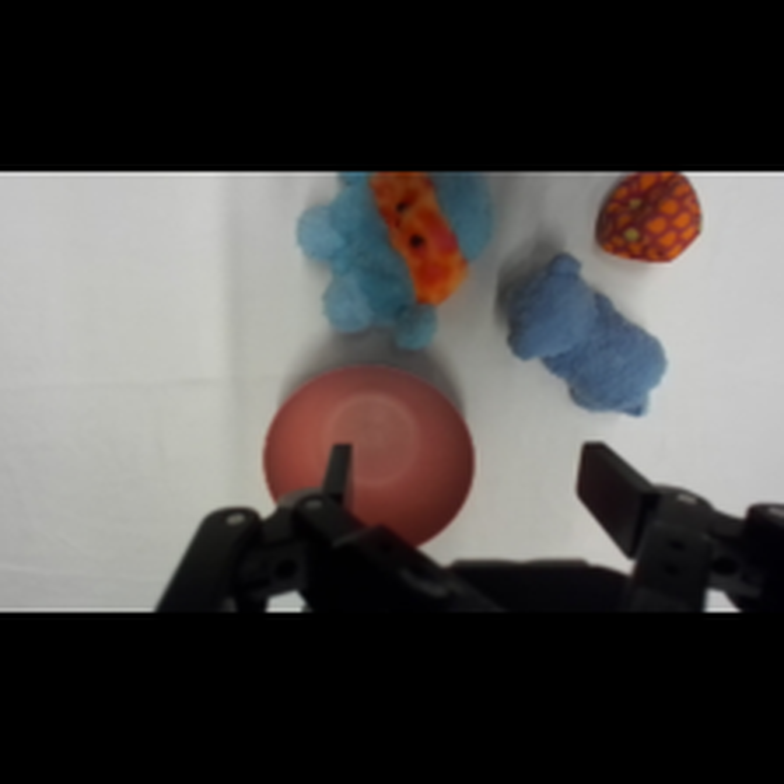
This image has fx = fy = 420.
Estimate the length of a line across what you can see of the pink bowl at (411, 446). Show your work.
Actual size ≈ 17.2 cm
Edges: (277, 415), (471, 478)
Apparent size = √((471 − 277)² + (478 − 415)²) = 204 px
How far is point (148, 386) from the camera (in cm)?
39.6
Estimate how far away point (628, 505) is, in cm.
12.1
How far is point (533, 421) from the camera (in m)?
0.41
